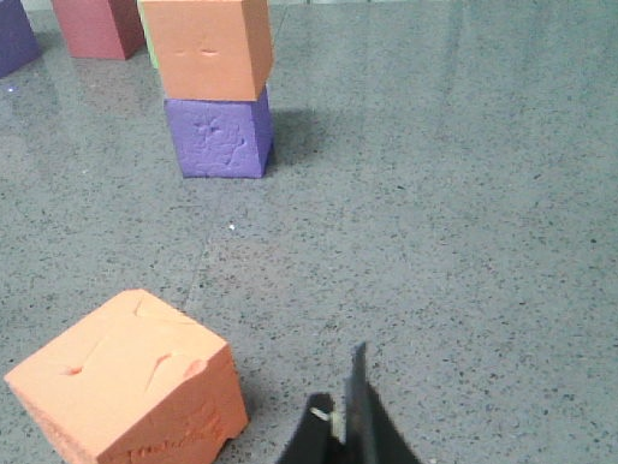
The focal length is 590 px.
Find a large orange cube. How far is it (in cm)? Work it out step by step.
Position in the image: (212, 45)
Edges: (154, 50), (272, 50)
Apparent size = 272 - 154 = 118 px
Real size: about 7.6 cm
Depth = focal length * real size / apparent size = 590 * 7.6 / 118 = 38.0 cm
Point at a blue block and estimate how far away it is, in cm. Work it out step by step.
Position in the image: (223, 138)
Edges: (173, 142), (272, 132)
Apparent size = sqrt((272 - 173)^2 + (142 - 132)^2) = 100 px
Real size: about 7.1 cm
Depth = focal length * real size / apparent size = 590 * 7.1 / 100 = 41.9 cm
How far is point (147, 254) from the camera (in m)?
0.37
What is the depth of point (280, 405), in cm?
28.4
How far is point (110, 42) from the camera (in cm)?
57.2
